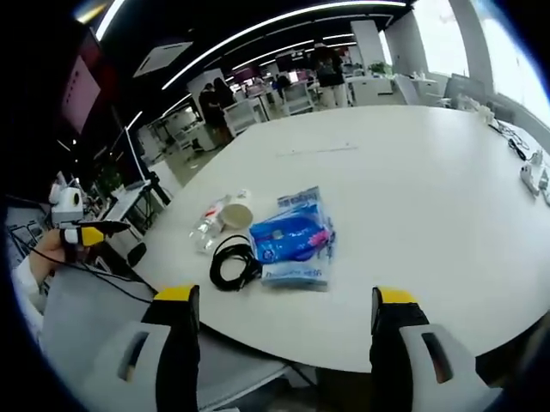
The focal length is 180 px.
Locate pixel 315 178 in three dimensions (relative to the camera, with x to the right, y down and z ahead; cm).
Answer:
(8.3, -8.0, 46.5)

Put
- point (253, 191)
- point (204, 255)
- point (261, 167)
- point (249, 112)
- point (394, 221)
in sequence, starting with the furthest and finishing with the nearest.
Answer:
1. point (249, 112)
2. point (261, 167)
3. point (253, 191)
4. point (204, 255)
5. point (394, 221)

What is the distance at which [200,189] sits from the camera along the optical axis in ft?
2.194

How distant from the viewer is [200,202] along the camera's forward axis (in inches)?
22.88

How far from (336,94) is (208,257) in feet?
9.446

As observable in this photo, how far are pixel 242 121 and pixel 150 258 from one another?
9.192 ft

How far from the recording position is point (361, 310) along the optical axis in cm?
20.5

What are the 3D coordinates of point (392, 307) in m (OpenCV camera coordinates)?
(0.056, 0.051, 0.072)

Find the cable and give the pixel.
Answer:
[233, 262]

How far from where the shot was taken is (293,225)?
32.3cm

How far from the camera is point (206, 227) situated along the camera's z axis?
391 millimetres

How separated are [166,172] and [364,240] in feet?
7.591

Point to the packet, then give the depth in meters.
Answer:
(295, 238), 0.311 meters

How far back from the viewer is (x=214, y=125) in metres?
3.213

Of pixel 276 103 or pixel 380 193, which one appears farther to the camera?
pixel 276 103

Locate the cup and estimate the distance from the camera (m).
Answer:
(235, 215), 0.392 m

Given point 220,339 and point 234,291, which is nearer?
point 220,339

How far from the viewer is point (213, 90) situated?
2.701m

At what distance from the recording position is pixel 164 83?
3267 millimetres

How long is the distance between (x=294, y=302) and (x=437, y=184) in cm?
40.3
